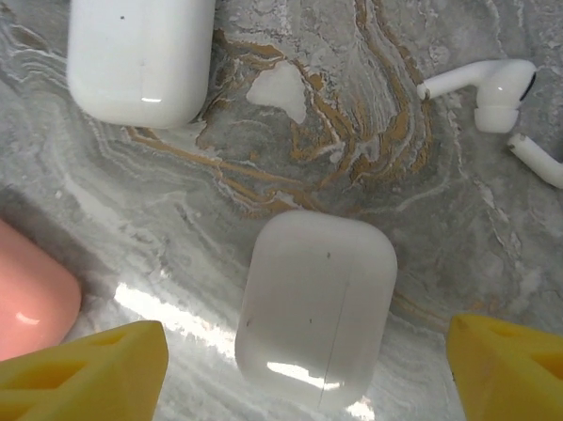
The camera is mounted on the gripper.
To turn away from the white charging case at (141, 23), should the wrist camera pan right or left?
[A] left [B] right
B
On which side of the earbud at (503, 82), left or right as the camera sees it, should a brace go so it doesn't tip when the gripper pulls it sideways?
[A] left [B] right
A
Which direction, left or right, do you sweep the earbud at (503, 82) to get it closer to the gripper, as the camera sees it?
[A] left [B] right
A
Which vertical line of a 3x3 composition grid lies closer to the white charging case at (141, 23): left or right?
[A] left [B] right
A
